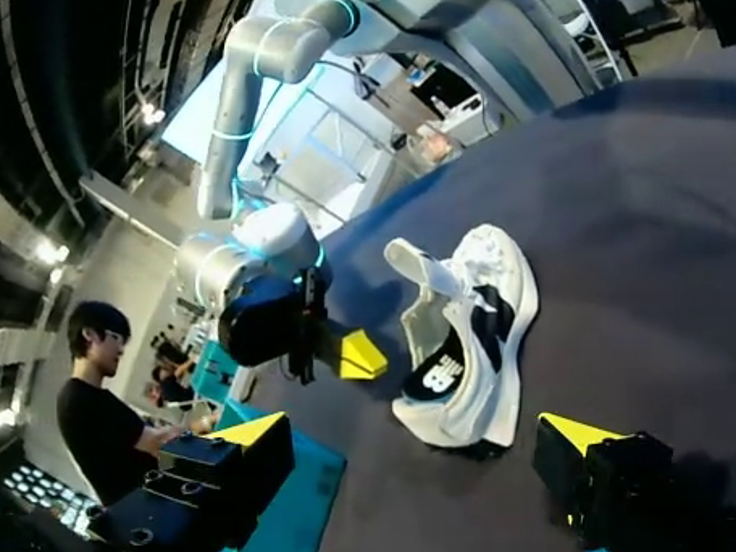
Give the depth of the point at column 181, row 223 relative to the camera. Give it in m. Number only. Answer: 6.767
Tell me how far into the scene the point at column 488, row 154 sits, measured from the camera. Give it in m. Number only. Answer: 0.617
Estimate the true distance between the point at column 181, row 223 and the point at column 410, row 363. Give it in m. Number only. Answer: 7.698
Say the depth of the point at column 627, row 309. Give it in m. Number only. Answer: 0.259
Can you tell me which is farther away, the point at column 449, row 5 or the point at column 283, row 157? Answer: point at column 283, row 157
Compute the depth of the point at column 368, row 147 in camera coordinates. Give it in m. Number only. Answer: 3.714
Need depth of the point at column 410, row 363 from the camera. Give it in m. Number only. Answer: 0.488
